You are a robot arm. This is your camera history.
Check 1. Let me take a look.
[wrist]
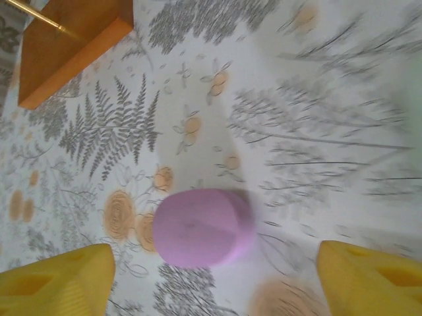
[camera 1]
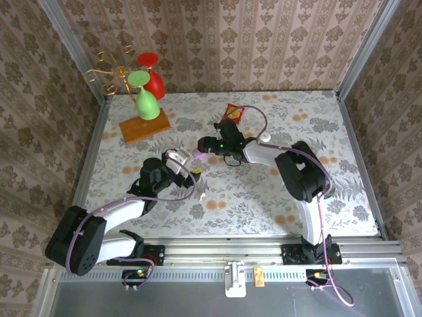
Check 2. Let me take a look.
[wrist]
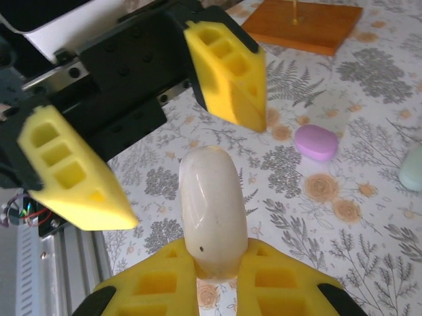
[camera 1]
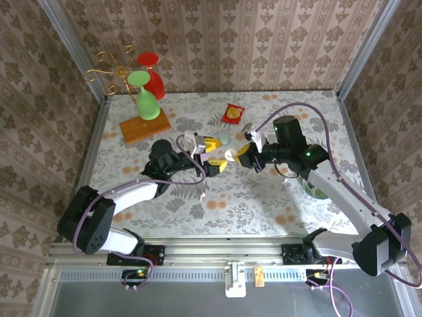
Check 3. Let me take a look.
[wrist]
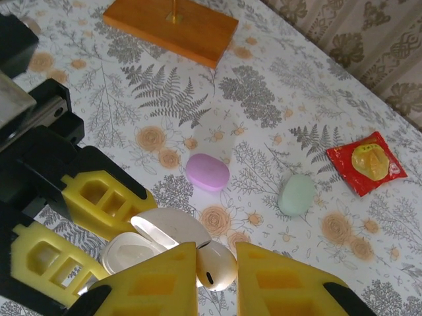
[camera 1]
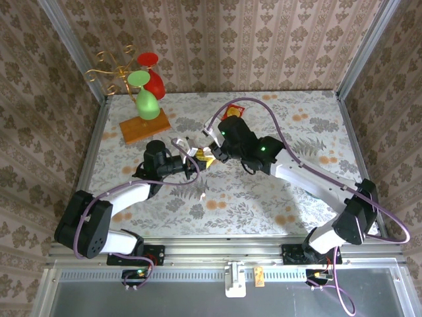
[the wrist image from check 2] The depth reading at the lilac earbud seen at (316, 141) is 348 mm.
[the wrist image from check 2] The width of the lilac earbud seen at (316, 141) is 58 mm.
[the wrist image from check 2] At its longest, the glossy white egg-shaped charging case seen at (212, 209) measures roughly 41 mm.
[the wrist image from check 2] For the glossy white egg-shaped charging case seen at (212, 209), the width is 20 mm.
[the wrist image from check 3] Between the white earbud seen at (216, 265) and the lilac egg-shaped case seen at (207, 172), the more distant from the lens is the lilac egg-shaped case.
